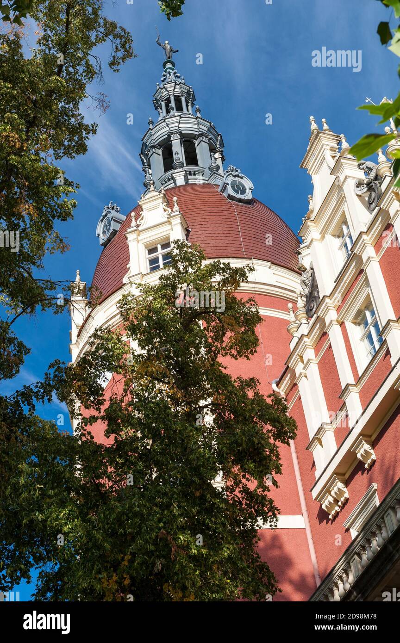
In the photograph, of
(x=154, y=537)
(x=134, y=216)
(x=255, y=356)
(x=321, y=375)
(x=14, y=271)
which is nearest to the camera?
(x=154, y=537)

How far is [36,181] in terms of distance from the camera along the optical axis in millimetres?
11930

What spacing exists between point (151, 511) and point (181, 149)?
90.7 ft

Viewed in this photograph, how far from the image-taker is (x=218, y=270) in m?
13.4

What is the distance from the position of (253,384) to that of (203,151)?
2420 centimetres

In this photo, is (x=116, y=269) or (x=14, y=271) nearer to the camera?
(x=14, y=271)

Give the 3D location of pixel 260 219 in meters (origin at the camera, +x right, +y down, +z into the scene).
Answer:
(2.23, -3.74, 27.16)

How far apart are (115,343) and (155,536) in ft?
13.3

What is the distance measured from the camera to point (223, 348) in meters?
13.2

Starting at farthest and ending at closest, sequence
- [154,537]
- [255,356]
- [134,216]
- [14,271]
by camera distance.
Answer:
[134,216] > [255,356] > [14,271] > [154,537]

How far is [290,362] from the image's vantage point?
17016 mm

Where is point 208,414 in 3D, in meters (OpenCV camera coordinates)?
(0.15, 1.64, 13.05)

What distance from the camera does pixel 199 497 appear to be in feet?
35.7

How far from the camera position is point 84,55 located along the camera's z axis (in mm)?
13961

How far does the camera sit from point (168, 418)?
1114cm

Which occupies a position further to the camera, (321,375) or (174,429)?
(321,375)

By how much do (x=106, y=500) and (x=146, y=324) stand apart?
3517 millimetres

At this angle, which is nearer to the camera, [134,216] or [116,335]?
[116,335]

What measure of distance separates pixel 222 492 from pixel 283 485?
6481 mm

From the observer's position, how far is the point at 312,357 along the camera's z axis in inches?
635

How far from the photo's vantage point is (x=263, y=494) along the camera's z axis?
11898 millimetres

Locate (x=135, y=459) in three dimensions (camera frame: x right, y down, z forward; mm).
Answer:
(-973, 2075, 11164)

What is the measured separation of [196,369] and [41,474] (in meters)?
3.11
